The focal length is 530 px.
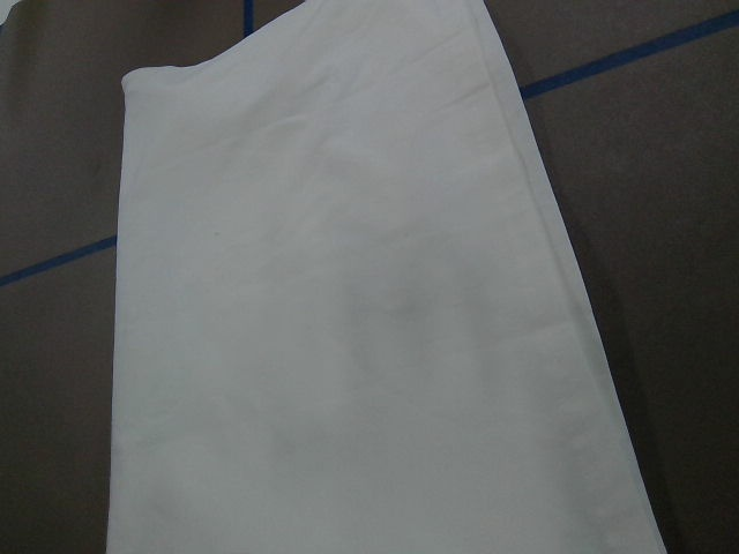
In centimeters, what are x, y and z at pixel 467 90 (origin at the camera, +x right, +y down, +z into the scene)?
(6.4, -12.4, 35.7)

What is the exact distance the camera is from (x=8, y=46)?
2.211ft

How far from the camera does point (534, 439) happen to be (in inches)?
10.45

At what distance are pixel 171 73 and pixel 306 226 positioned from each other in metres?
0.252

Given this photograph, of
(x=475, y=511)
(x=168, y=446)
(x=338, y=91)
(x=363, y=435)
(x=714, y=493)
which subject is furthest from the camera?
(x=338, y=91)

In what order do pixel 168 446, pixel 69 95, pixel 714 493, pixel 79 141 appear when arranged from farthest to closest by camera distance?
pixel 69 95, pixel 79 141, pixel 168 446, pixel 714 493

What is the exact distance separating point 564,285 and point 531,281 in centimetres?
1.7

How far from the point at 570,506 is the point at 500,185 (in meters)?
0.178

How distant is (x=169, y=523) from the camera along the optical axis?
333 mm

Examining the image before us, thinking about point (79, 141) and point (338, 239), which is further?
point (79, 141)

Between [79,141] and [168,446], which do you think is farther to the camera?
[79,141]

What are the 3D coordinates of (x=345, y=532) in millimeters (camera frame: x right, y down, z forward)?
(-14, 139, 289)

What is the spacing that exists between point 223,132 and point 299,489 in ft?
0.960

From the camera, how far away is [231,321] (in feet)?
1.217

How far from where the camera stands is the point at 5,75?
0.651 m

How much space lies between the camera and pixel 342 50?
0.423 metres

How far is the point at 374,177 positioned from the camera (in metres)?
0.362

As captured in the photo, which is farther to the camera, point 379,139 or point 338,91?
point 338,91

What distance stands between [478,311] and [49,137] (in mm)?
503

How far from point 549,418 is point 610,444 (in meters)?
0.029

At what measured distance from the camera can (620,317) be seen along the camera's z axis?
272 millimetres

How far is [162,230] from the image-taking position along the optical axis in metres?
0.427

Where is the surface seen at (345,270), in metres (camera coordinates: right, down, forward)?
(-0.016, -0.003, 0.346)
